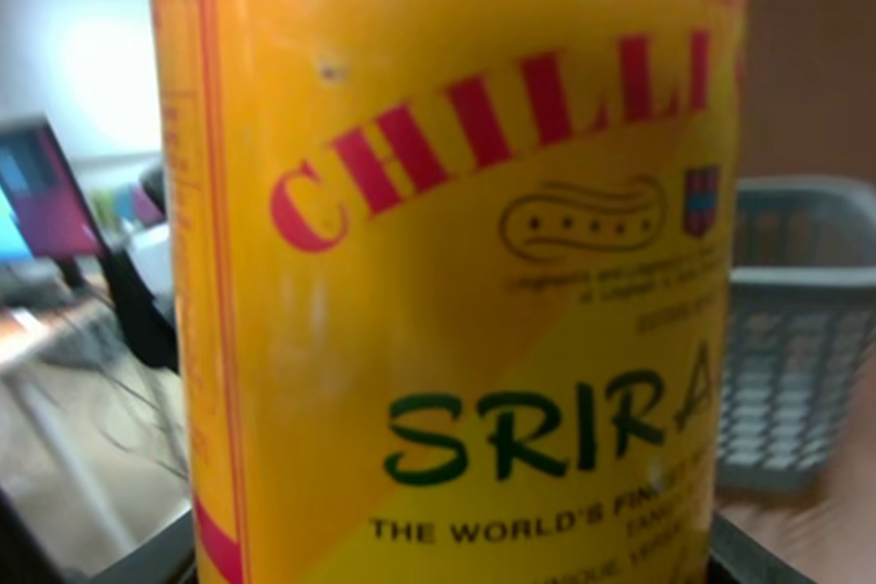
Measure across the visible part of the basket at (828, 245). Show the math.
Real size ≈ 33.6 cm
Edge pixels: (816, 472), (842, 178)
Size in pixels = √((842 − 816)² + (472 − 178)²) = 295 px
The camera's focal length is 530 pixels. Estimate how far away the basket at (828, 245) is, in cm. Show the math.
Distance = focal length × real size / size in pixels = 530 × 33.6 / 295 = 60.4 cm
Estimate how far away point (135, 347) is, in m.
0.47
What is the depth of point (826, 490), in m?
0.57
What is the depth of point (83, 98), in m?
2.54
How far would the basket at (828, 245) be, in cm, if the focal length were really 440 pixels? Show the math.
Distance = focal length × real size / size in pixels = 440 × 33.6 / 295 = 50.1 cm
